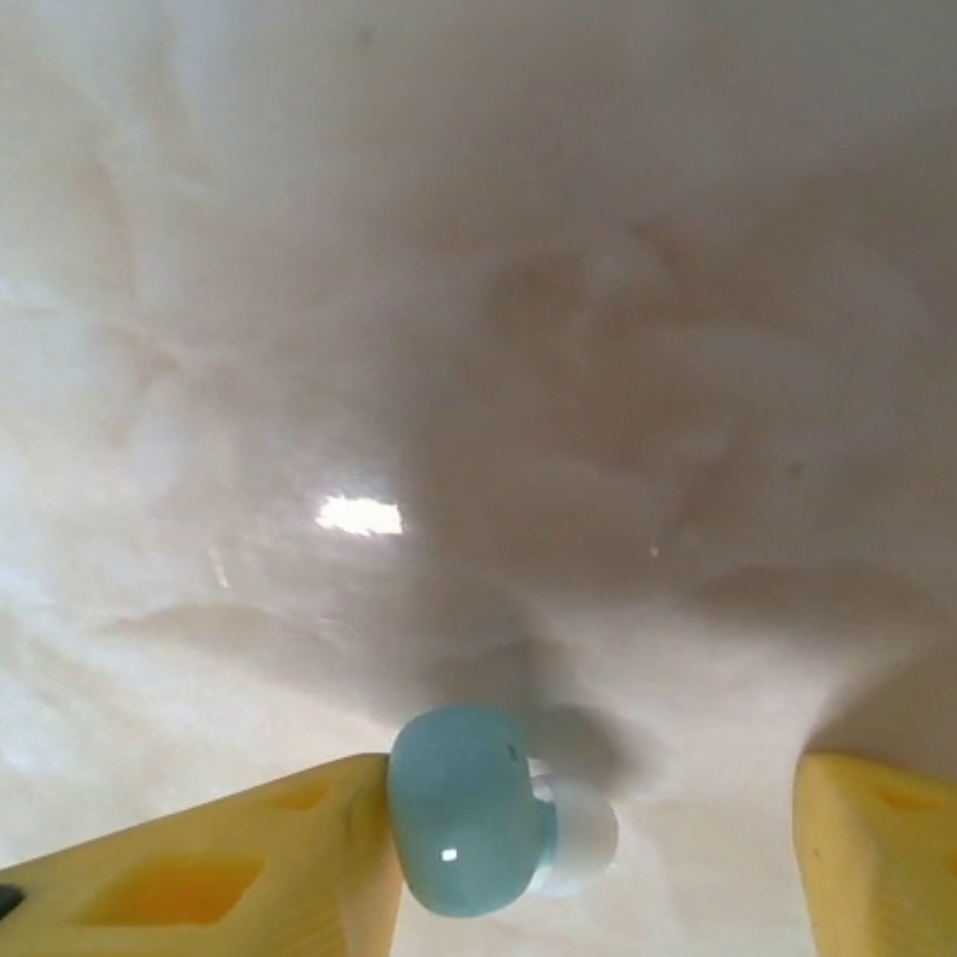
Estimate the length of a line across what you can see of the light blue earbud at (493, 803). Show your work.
Actual span ~ 2.0 cm
Endpoints: (462, 708), (523, 891)
Span in pixels = sqrt((523 - 462)**2 + (891 - 708)**2) = 193 px
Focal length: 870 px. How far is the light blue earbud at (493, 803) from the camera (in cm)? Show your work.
Depth = focal length * actual span / span in pixels = 870 * 2.0 / 193 = 9.0 cm
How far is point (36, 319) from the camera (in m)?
0.085
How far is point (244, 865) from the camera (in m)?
0.069
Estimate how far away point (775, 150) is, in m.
0.064
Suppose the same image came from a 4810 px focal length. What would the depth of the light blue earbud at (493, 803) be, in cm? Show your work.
Depth = focal length * actual span / span in pixels = 4810 * 2.0 / 193 = 49.8 cm
